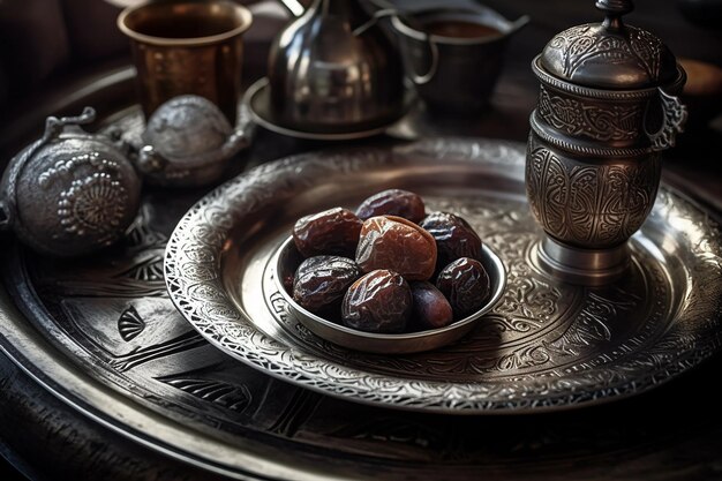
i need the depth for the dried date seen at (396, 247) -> 689 mm.
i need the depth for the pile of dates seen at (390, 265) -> 688 mm.
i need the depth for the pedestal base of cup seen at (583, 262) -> 759 mm.
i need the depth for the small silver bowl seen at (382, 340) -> 674 mm.
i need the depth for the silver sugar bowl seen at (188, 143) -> 844 mm.
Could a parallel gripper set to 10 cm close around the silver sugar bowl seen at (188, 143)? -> Yep.
